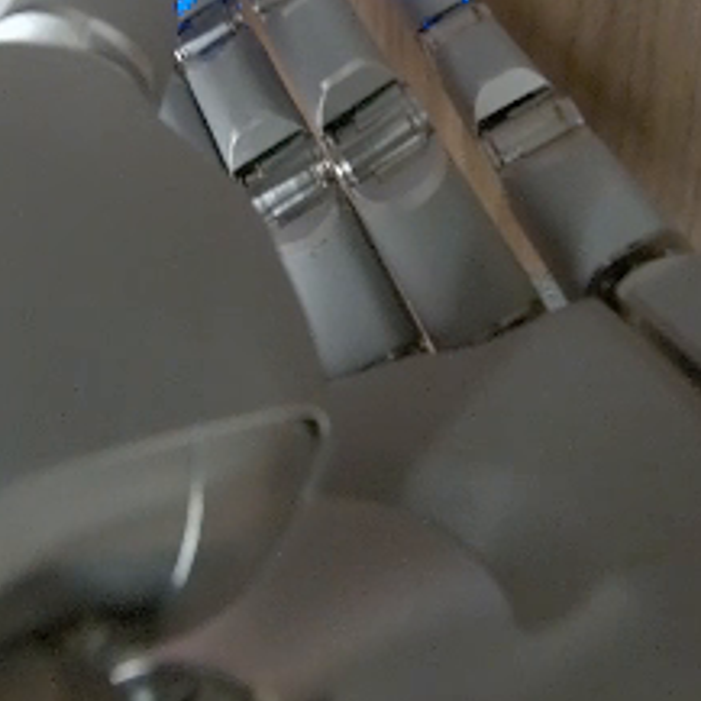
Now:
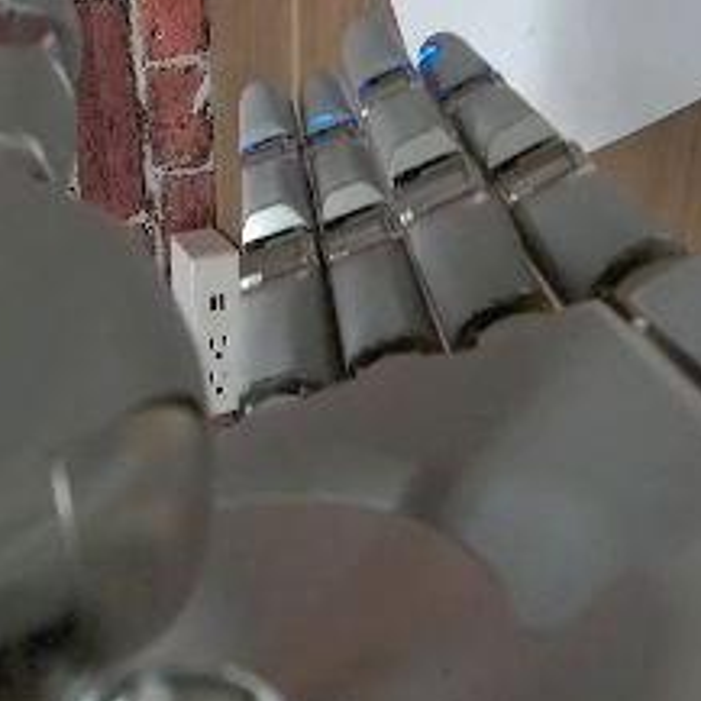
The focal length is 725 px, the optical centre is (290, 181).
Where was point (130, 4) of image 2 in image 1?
out of view
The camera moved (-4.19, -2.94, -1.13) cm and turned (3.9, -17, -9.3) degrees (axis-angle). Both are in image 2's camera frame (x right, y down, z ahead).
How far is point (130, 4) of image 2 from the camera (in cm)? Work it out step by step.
Same point in image 1: out of view, so can't triangulate
Estimated depth ≈ 62.0 cm
